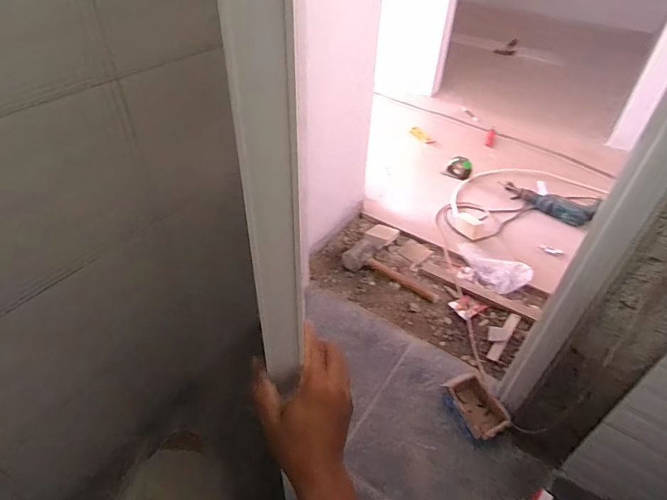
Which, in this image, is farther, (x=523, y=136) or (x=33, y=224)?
(x=523, y=136)

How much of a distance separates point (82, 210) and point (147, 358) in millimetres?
353

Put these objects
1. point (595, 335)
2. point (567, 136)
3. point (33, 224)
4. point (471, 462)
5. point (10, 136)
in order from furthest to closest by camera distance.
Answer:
point (567, 136) → point (471, 462) → point (595, 335) → point (33, 224) → point (10, 136)

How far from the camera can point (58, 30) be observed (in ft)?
1.724

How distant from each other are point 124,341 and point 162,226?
242 millimetres

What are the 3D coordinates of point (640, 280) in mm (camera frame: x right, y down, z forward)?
(446, 45, 617)

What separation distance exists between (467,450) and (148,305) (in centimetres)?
75.2

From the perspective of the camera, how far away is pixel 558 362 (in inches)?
31.76

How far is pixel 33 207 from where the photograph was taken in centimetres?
59.8

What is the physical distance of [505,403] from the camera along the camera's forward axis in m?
0.969

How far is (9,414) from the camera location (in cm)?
65.8

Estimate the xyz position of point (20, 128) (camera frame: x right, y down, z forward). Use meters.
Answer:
(-0.404, -0.157, 0.548)

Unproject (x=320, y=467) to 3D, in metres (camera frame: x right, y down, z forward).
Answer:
(-0.012, 0.196, 0.383)

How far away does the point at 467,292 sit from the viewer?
128.5 cm

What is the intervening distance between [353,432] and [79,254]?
0.696m

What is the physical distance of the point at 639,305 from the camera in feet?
2.056

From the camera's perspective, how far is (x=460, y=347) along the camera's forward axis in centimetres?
115.3

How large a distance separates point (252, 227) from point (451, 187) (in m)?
1.460

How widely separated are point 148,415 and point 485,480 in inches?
28.81

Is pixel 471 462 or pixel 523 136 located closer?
pixel 471 462

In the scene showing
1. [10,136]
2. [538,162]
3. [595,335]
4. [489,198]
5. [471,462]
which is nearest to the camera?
[10,136]

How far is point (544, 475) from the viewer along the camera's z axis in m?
0.904

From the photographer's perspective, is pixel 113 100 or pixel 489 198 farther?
pixel 489 198
